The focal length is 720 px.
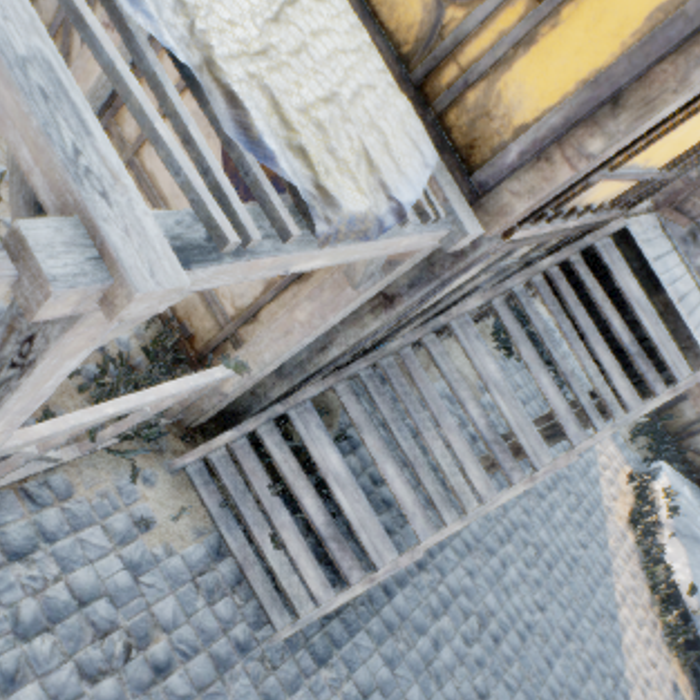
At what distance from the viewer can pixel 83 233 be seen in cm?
237

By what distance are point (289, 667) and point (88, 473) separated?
2.34 metres

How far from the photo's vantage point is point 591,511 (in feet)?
37.7

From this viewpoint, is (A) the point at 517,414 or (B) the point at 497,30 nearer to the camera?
(B) the point at 497,30

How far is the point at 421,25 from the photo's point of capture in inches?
196

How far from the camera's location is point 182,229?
9.03 ft

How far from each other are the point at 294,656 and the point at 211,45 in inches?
183

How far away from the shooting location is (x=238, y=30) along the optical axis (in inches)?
140

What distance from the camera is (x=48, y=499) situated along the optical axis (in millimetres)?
4918

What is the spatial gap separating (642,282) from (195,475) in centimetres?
491

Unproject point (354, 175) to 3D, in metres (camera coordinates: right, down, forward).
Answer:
(0.00, -0.83, 3.71)

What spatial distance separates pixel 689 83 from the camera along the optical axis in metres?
4.33

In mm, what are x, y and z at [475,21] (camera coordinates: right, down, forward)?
(724, -1946, 4777)

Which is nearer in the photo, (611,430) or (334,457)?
(334,457)

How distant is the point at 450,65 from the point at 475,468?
338cm

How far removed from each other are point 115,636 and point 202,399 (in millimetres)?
2108

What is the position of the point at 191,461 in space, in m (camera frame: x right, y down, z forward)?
(-1.37, 0.97, 5.92)

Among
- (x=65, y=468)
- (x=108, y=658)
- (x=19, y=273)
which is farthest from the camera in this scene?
(x=65, y=468)

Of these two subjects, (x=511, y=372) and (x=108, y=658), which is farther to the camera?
(x=511, y=372)

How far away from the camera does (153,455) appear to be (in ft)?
19.1

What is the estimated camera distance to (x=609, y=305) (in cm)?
753

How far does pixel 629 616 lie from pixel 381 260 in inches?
334

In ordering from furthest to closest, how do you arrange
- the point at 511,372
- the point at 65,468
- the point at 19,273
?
the point at 511,372
the point at 65,468
the point at 19,273
